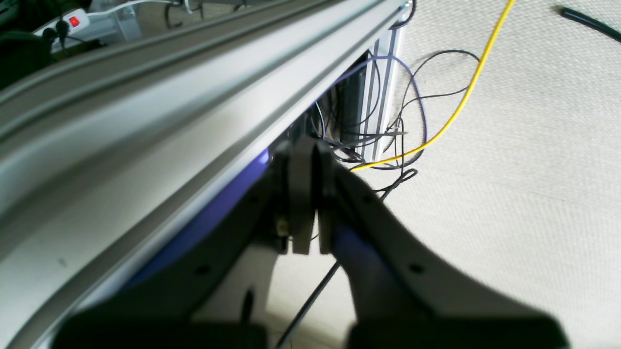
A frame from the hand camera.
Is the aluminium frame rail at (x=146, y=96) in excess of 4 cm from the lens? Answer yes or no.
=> yes
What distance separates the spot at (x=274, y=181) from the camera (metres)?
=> 0.097 m
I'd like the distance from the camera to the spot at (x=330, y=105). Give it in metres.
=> 0.606 m
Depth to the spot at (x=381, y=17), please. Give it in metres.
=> 0.334 m
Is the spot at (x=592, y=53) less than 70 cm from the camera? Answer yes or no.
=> yes
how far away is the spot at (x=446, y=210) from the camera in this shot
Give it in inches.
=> 27.0 in
